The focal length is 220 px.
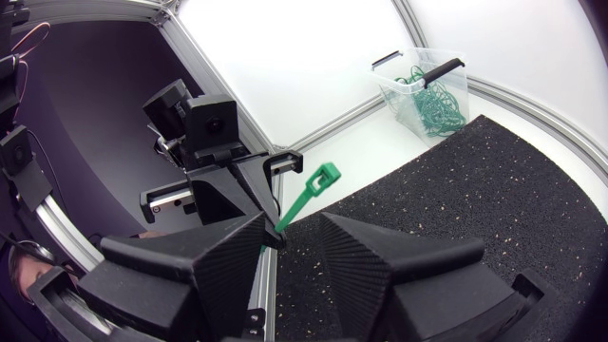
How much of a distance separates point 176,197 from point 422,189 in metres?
0.393

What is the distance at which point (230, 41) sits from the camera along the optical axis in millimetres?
647

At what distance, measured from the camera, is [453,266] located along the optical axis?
0.033m

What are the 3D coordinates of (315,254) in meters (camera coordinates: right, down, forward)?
(0.040, 0.183, 0.392)

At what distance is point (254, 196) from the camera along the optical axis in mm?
150

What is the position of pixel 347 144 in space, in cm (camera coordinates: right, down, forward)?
(16.5, -4.9, 67.2)

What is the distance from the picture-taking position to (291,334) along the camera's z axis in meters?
0.270

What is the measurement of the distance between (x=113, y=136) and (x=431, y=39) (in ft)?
6.088

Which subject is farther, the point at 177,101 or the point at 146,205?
the point at 177,101

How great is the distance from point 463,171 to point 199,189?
423 mm

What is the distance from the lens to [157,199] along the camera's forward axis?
15.3 cm

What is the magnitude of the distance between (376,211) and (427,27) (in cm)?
65.5

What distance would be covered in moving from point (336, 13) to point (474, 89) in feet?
1.667

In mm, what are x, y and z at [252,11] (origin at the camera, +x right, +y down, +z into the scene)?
(-146, -505, 599)

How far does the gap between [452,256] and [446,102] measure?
472 millimetres

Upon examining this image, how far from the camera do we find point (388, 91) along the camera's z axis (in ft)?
1.642

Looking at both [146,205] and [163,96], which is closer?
[146,205]

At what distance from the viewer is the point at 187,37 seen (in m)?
0.591

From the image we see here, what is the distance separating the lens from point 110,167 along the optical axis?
1.012m

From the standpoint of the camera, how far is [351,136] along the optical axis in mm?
695

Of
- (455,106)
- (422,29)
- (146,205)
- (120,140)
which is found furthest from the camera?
(120,140)

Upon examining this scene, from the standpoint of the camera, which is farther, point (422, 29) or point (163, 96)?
point (422, 29)

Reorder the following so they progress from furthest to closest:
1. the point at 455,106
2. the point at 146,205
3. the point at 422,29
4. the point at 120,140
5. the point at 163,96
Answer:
the point at 120,140 > the point at 422,29 > the point at 455,106 > the point at 163,96 > the point at 146,205
